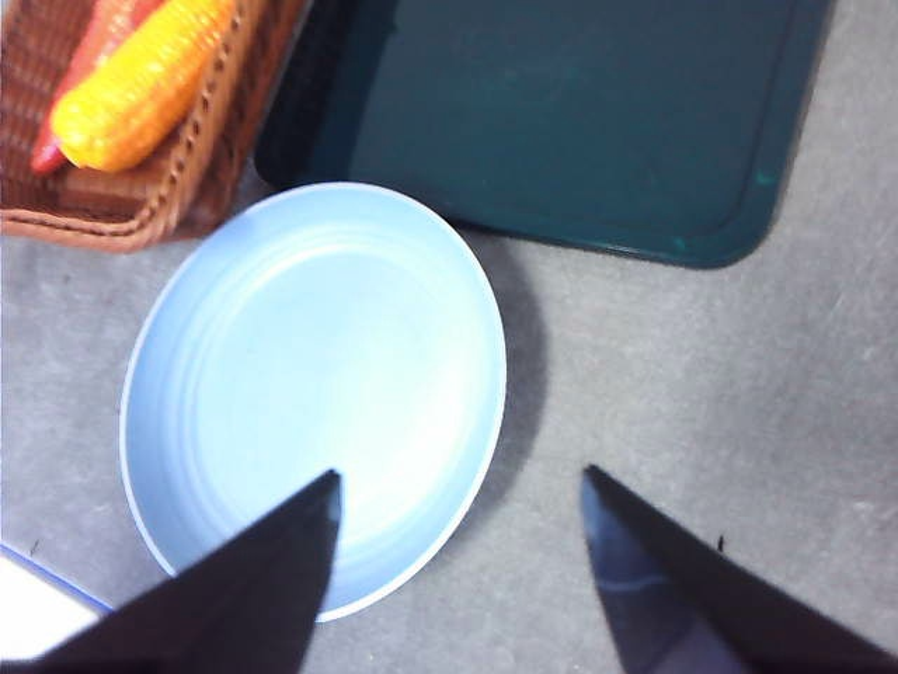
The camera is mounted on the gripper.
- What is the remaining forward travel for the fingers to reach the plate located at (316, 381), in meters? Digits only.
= 0.178
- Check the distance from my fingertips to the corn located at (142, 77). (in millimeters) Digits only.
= 322
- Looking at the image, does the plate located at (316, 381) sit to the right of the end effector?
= no
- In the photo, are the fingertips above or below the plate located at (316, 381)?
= below
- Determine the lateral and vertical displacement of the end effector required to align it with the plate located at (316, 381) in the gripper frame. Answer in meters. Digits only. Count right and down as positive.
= (-0.071, 0.062)
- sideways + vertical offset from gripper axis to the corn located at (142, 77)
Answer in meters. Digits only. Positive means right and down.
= (-0.170, -0.077)
